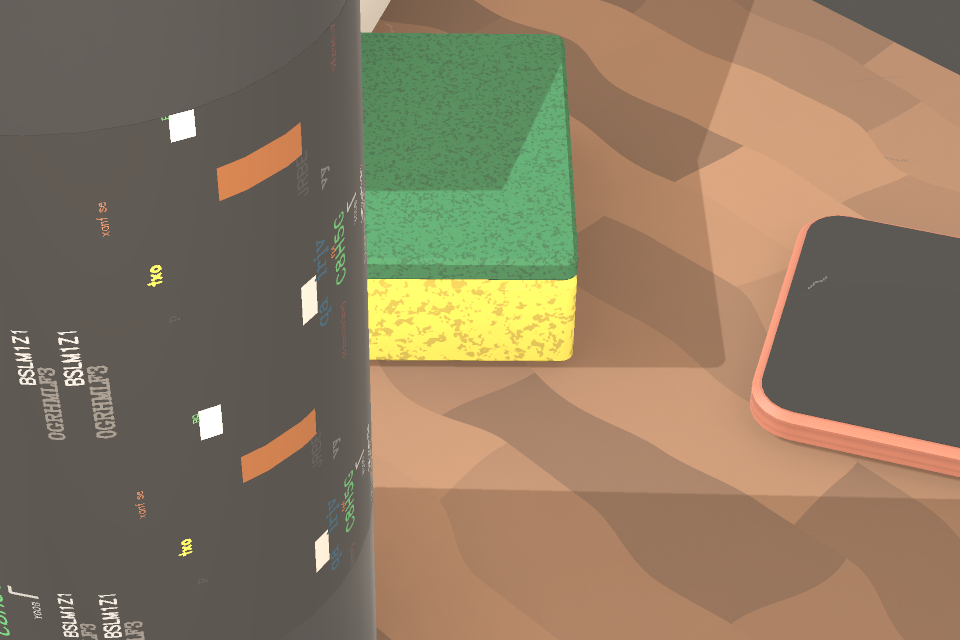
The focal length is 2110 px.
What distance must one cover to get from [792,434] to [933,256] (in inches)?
2.69

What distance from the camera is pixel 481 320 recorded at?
1.538ft

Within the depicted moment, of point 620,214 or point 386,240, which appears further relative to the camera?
point 620,214

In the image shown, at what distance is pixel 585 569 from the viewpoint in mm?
432

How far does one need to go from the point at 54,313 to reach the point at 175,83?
0.136ft

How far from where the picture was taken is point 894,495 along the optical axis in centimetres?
44.9

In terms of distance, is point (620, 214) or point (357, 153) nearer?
point (357, 153)

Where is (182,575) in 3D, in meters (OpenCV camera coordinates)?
(-0.048, 0.041, 0.342)

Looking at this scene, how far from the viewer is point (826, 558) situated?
43.5 centimetres

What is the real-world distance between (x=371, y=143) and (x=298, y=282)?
0.567 feet

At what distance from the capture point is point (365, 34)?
1.719 feet

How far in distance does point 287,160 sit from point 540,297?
0.17 metres

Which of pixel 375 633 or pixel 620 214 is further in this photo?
pixel 620 214

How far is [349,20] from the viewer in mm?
310

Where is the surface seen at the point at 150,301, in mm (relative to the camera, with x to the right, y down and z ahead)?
(-47, -3, 303)

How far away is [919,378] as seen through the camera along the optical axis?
465 millimetres

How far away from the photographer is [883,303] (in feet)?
1.59

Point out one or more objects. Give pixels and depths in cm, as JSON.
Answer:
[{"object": "sponge", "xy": [468, 197], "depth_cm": 47.5}]
